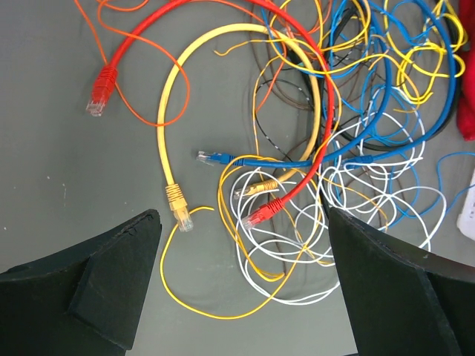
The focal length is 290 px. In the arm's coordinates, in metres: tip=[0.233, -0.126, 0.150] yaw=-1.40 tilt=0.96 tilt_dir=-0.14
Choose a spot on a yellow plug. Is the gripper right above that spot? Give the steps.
Yellow plug: pixel (175, 196)
Going straight down, the gripper lands at: (187, 201)
Offset right in the image ≈ -0.013 m
Offset up in the image ≈ 0.005 m
Image right, in the arm's axes = (cos(yaw), sin(yaw)) = (cos(-1.40), sin(-1.40)) = (0.170, -0.985)
Image up, in the arm's axes = (-sin(yaw), cos(yaw)) = (0.985, 0.170)
Move = offset right × image right + offset up × image up = -0.013 × (0.170, -0.985) + 0.005 × (0.985, 0.170) = (0.003, 0.014) m
Goal = tip + move = (0.233, -0.126) + (0.003, 0.014) = (0.236, -0.112) m
Length of the move = √(0.003² + 0.014²) = 0.014 m
Lined up (within 0.02 m)? 0.014 < 0.02, so yes
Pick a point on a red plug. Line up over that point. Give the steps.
Red plug: pixel (102, 88)
Going straight down, the gripper lands at: (187, 201)
Offset right in the image ≈ -0.073 m
Offset up in the image ≈ 0.093 m
Image right, in the arm's axes = (cos(yaw), sin(yaw)) = (cos(-1.40), sin(-1.40)) = (0.170, -0.985)
Image up, in the arm's axes = (-sin(yaw), cos(yaw)) = (0.985, 0.170)
Move = offset right × image right + offset up × image up = -0.073 × (0.170, -0.985) + 0.093 × (0.985, 0.170) = (0.079, 0.088) m
Goal = tip + move = (0.233, -0.126) + (0.079, 0.088) = (0.312, -0.038) m
Length of the move = √(0.079² + 0.088²) = 0.118 m
Already lined up (within 0.02 m)? 0.118 ≥ 0.02, so no
